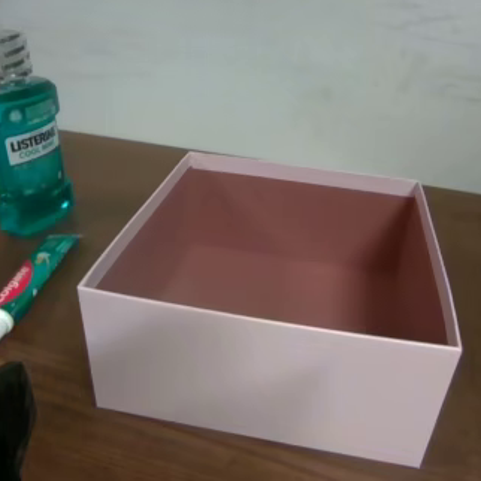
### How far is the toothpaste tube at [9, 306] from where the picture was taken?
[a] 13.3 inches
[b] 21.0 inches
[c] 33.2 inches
a

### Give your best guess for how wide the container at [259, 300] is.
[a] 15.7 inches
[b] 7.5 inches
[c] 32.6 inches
b

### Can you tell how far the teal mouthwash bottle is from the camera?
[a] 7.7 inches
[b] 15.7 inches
b

